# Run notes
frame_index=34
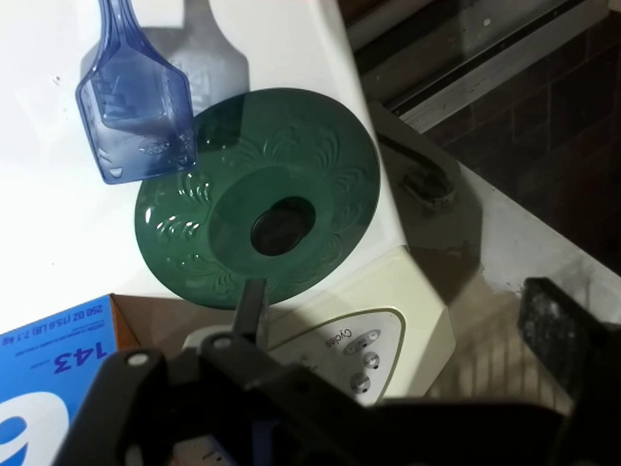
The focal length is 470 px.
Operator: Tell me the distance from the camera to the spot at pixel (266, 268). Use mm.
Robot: 490 mm
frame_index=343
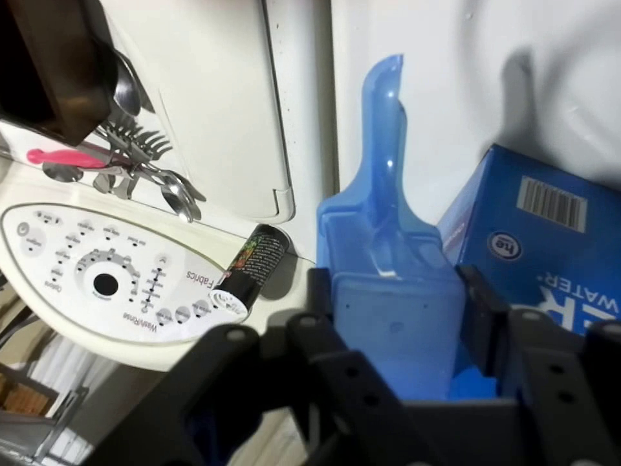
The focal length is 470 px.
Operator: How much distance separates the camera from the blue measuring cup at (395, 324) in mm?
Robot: 161 mm
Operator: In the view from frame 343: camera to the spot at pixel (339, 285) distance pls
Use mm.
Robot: 159 mm
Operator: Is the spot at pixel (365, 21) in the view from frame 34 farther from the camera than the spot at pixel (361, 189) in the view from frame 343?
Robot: yes
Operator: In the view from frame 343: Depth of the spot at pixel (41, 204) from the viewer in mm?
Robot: 598 mm
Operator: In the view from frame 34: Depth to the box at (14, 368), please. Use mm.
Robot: 382 mm
